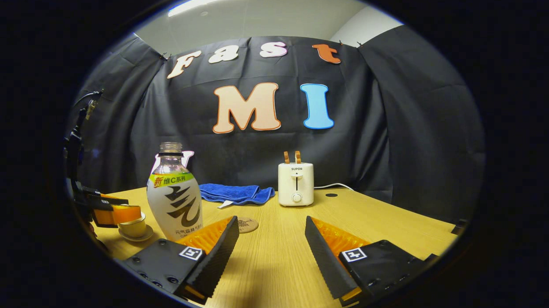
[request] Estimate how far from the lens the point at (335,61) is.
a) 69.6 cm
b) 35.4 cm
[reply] a)
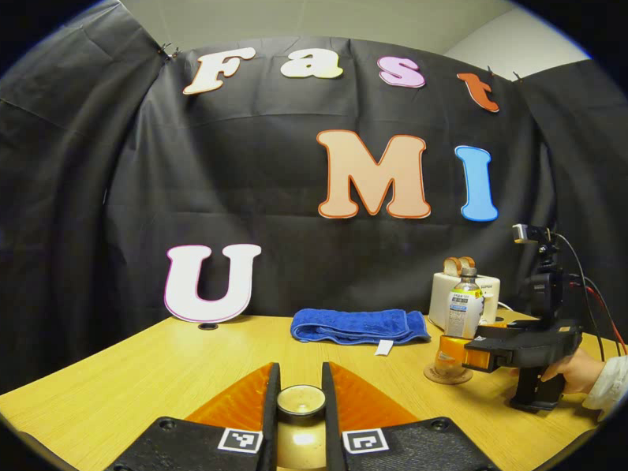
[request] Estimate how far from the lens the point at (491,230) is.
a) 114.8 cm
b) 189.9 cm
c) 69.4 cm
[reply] c)
